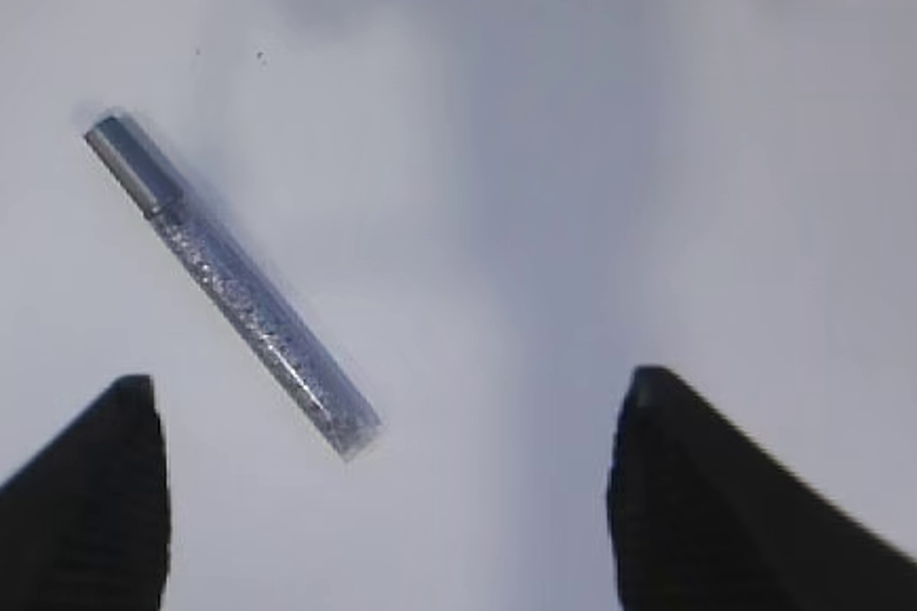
Prompt: How far does the hand need to go straight ahead to be even with the silver glitter glue stick?
Response: 182 mm

Prompt: State the lateral offset of the silver glitter glue stick with respect to the gripper tips.
Response: left 52 mm

